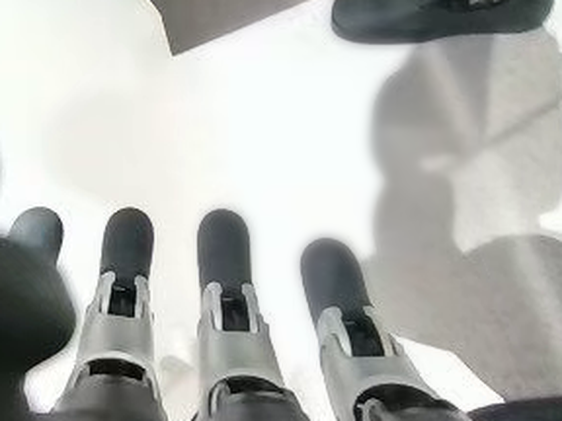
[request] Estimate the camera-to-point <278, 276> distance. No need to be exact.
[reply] 51 centimetres
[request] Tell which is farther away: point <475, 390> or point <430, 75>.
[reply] point <430, 75>
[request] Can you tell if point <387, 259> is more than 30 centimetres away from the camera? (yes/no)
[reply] yes
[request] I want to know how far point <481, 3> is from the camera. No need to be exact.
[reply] 53 centimetres
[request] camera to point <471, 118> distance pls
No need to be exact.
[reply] 54 centimetres
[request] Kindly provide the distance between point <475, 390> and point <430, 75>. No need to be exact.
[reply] 26 centimetres
